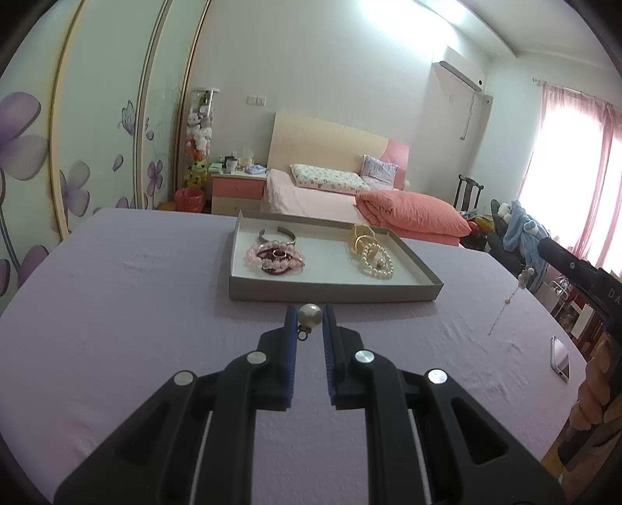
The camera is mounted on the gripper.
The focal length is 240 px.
dist the spot at 331,118 to the lilac-clothed table at 116,295, in m?
Answer: 2.31 m
distance the spot at 395,311 and the spot at 150,114
Measure in m.
Answer: 1.68 m
Order the lilac-clothed table at 116,295 and the spot at 331,118 by distance to the camera: which is closest?
Answer: the lilac-clothed table at 116,295
I want to know how far the spot at 207,115 is from the camera. Measure in m.
Answer: 1.60 m
Distance from camera: which is greater, the spot at 150,114 or the spot at 395,311?
Answer: the spot at 150,114
